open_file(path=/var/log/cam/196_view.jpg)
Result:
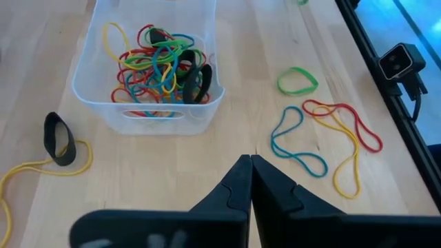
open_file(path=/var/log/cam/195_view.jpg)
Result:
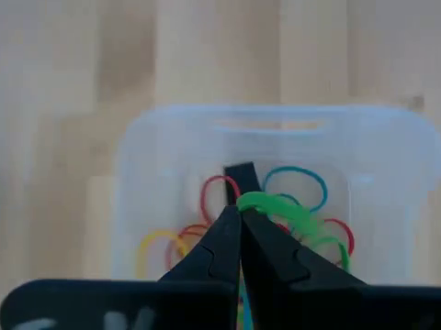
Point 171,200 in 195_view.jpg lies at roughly 21.3 cm from the camera.
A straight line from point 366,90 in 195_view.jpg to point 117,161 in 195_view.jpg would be 18.6 cm long.
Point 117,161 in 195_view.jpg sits 22.0 cm from the camera.
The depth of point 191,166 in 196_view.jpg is 26.0 cm.
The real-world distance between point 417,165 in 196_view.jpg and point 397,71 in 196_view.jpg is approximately 14.3 cm.
